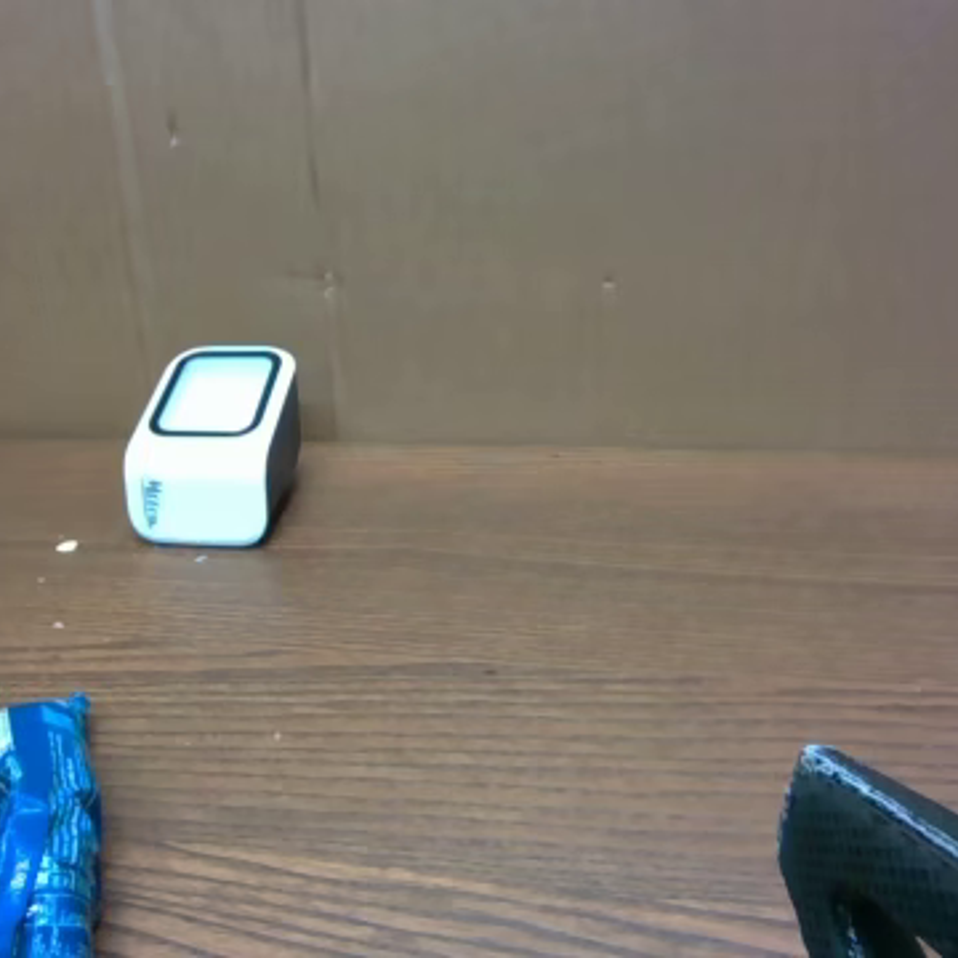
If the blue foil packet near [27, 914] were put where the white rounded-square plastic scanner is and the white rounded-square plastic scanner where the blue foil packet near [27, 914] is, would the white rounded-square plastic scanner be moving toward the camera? yes
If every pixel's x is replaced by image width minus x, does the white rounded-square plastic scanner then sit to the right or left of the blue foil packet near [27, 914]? left
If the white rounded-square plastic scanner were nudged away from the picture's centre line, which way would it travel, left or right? left
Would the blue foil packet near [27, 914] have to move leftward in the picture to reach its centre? no
